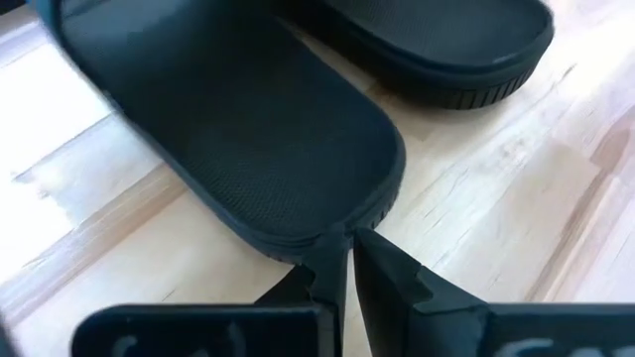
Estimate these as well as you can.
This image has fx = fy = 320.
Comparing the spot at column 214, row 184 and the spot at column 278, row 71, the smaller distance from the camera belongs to the spot at column 214, row 184.
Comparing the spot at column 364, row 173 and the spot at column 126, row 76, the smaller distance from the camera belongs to the spot at column 364, row 173.
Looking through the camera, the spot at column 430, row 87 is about 0.156 m away.
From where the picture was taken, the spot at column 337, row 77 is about 0.157 m away.
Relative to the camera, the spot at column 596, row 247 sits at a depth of 0.139 m.
